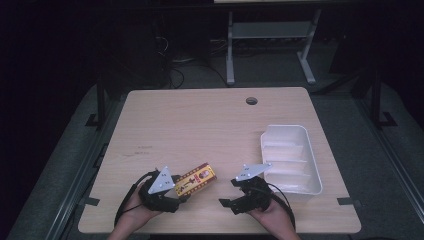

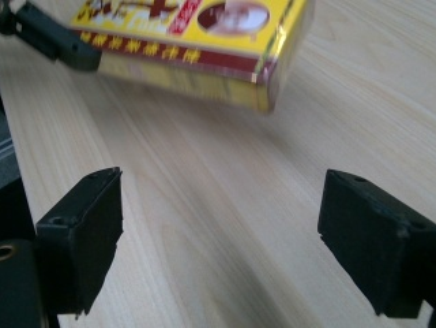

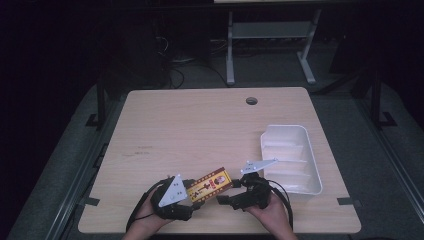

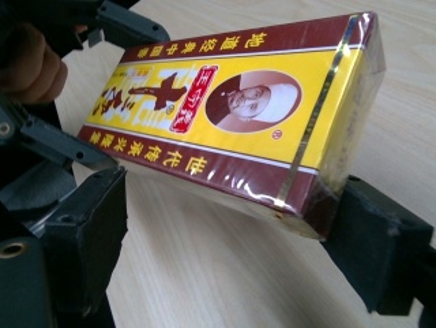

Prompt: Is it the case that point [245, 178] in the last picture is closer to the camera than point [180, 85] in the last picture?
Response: Yes

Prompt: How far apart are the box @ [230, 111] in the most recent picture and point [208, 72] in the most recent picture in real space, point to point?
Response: roughly 2.2 centimetres

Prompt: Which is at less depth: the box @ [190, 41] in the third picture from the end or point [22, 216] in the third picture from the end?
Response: The box @ [190, 41] in the third picture from the end is nearer the lens.

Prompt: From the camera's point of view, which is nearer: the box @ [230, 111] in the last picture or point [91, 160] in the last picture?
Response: Should be the box @ [230, 111] in the last picture.

